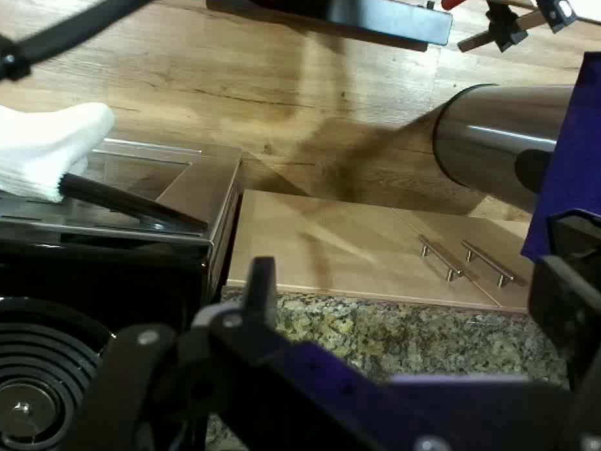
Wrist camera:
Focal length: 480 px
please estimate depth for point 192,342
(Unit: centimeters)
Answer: That's 11.6 centimeters.
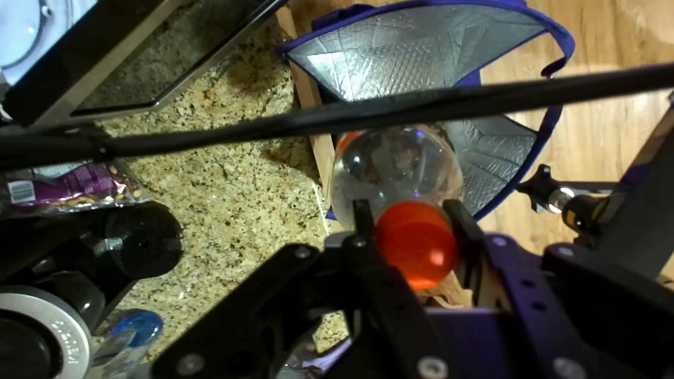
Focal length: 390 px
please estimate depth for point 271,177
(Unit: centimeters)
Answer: That's 63.6 centimeters.
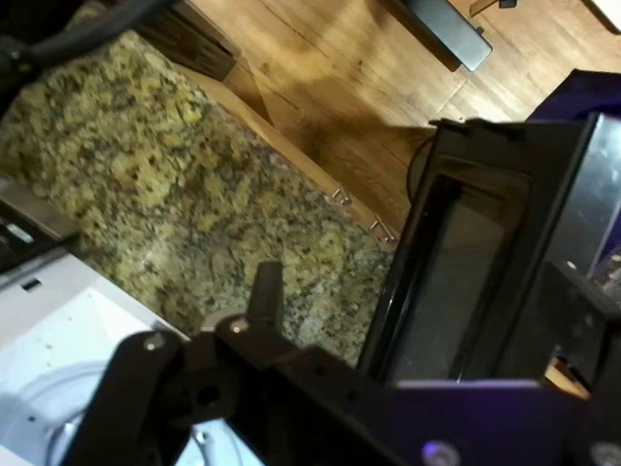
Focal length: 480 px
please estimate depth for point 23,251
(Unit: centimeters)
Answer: That's 39.4 centimeters.
